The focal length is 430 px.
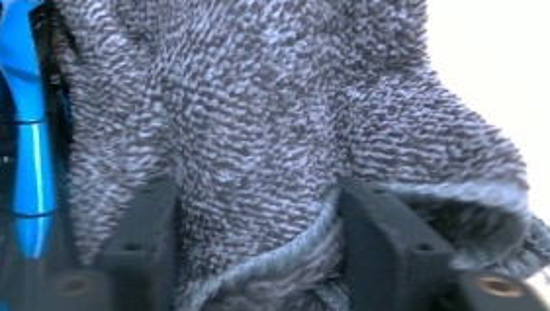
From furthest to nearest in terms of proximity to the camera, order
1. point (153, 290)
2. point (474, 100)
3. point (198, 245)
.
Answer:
point (474, 100) → point (198, 245) → point (153, 290)

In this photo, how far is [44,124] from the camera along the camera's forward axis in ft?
0.323

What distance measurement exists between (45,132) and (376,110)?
7.7 cm

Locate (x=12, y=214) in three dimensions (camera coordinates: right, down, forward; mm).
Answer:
(-57, 13, 85)

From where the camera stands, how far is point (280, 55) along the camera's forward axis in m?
0.090

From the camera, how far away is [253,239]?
0.084 m

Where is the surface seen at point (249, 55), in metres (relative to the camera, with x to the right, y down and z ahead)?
(-0.005, -0.020, 0.089)

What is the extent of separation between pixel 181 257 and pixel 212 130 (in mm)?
27

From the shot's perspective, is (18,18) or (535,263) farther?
(18,18)

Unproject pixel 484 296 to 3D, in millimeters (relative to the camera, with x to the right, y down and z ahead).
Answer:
(30, 21, 65)

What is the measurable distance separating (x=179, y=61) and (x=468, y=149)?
0.061m

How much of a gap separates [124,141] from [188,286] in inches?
1.32

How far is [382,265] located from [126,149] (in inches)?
2.18

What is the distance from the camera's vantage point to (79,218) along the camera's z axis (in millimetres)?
82

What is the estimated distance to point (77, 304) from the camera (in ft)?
0.182

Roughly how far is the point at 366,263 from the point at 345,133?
3.0 cm

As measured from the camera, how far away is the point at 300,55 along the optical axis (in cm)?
9.1

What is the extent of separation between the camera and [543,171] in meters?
0.137

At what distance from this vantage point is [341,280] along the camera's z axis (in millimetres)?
88

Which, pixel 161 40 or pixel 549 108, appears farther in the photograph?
pixel 549 108

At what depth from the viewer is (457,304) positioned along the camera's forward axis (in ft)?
0.217

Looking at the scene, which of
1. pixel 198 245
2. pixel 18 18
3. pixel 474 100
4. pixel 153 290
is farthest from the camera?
pixel 474 100

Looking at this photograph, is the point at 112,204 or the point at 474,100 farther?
the point at 474,100
